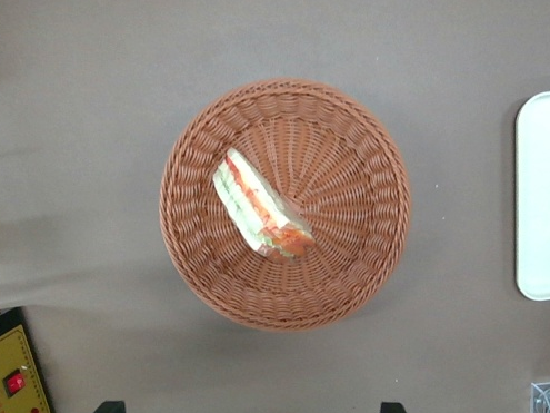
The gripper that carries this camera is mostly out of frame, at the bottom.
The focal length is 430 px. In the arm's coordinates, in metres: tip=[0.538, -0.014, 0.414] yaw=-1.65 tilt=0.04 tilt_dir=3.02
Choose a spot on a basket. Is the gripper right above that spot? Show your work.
Basket: pixel (321, 148)
Where the gripper would land: (277, 246)
Offset right in the picture ≈ 0.057 m
Offset up in the picture ≈ 0.122 m
Picture right, in the arm's axes = (cos(yaw), sin(yaw)) = (cos(-1.65), sin(-1.65)) = (-0.079, -0.997)
Picture up, in the arm's axes = (-sin(yaw), cos(yaw)) = (0.997, -0.079)
Move = offset right × picture right + offset up × picture up = 0.057 × (-0.079, -0.997) + 0.122 × (0.997, -0.079) = (0.117, -0.066) m
Target = tip + move = (0.538, -0.014) + (0.117, -0.066) = (0.655, -0.080) m
Distance to move = √(0.117² + (-0.066)²) = 0.134 m
Lined up (within 0.02 m)? 0.134 ≥ 0.02, so no
